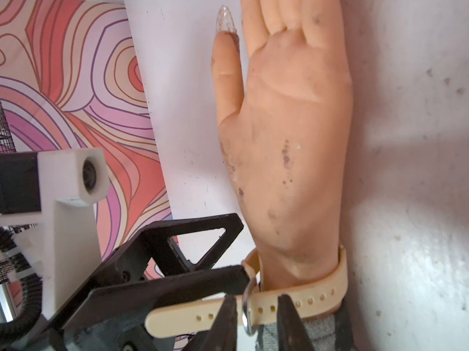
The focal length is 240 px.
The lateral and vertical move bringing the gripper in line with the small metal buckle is 0.6 centimeters to the left and 2.0 centimeters down.
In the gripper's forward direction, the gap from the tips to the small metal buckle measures 0.6 centimeters.
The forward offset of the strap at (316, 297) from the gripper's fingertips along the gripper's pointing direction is 1.4 centimeters.
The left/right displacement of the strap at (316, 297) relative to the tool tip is 2.5 centimeters to the right.
